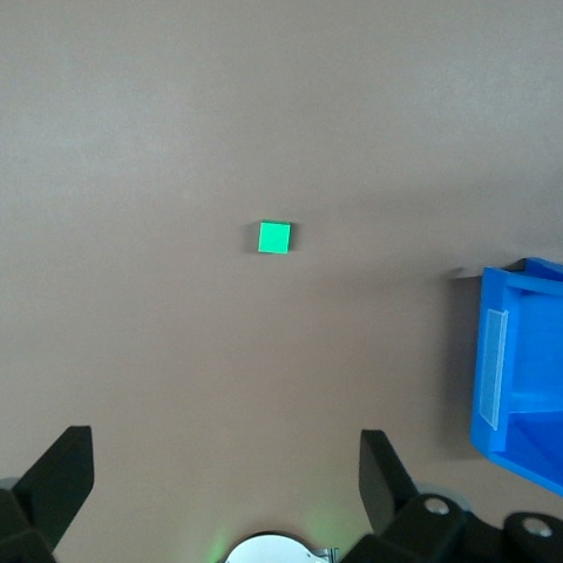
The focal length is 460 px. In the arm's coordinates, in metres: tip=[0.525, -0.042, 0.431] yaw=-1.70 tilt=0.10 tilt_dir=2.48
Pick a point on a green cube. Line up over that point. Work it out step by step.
Green cube: pixel (275, 238)
Where the gripper would land: (264, 279)
Gap right in the picture ≈ 0.014 m
Gap up in the picture ≈ 0.051 m
Picture right, in the arm's axes = (cos(yaw), sin(yaw)) = (cos(-1.70), sin(-1.70)) = (-0.129, -0.992)
Picture up, in the arm's axes = (-sin(yaw), cos(yaw)) = (0.992, -0.129)
Move = gap right · picture right + gap up · picture up = 0.014 · (-0.129, -0.992) + 0.051 · (0.992, -0.129) = (0.049, -0.020) m
Target = tip + move = (0.525, -0.042) + (0.049, -0.020) = (0.574, -0.062) m
Length of the move = √(0.049² + (-0.020)²) = 0.053 m
Lined up already (within 0.02 m)? 0.053 ≥ 0.02, so no
